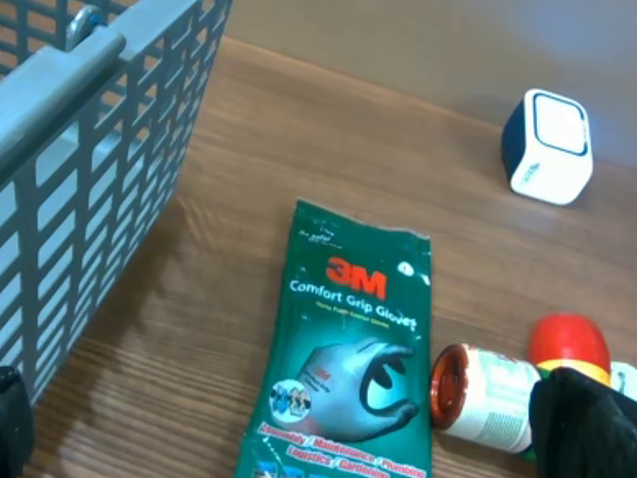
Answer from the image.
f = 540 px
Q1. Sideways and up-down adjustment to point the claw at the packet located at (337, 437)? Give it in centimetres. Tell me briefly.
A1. About 3.2 centimetres right and 22.4 centimetres down.

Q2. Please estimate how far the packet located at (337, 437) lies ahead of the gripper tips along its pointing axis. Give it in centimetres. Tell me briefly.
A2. It's 18.2 centimetres.

